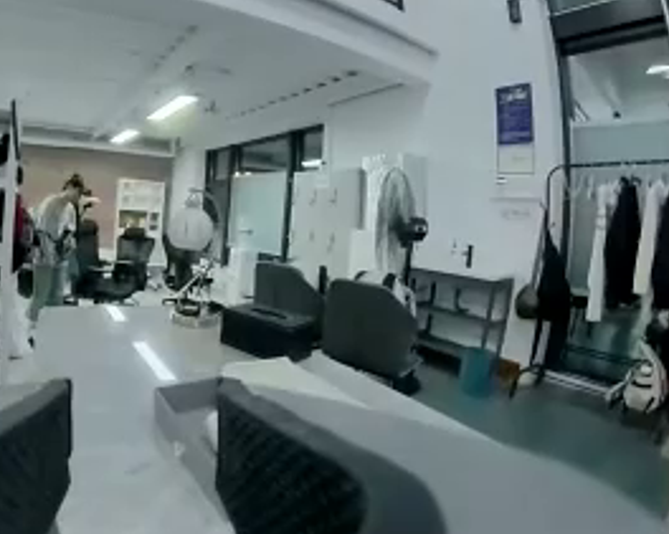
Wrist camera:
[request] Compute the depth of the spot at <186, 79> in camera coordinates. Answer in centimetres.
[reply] Approximately 355.8 centimetres.
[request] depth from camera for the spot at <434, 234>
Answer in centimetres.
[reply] Around 349.3 centimetres.
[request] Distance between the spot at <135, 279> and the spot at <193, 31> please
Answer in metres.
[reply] roughly 2.567 metres
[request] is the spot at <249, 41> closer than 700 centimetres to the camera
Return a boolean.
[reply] True
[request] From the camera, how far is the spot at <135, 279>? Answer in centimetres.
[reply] Around 365.8 centimetres.
